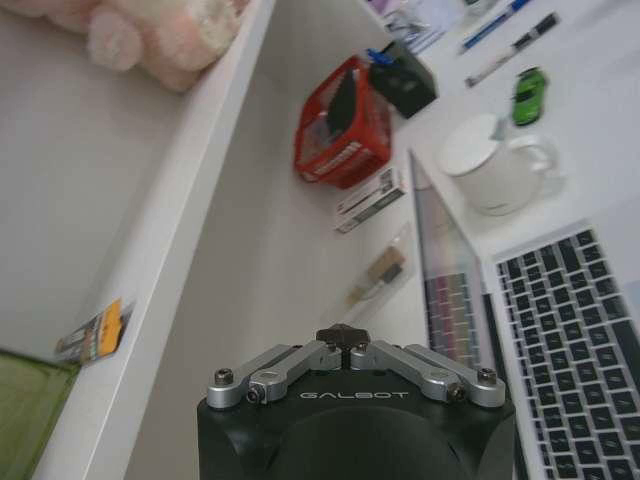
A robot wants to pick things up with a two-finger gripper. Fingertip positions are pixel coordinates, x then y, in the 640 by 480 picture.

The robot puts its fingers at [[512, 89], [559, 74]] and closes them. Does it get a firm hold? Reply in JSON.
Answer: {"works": true}

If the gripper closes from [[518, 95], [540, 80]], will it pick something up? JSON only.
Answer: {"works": false, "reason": "finger_hits_object"}

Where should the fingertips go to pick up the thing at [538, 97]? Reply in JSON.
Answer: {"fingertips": [[509, 105], [551, 90]]}

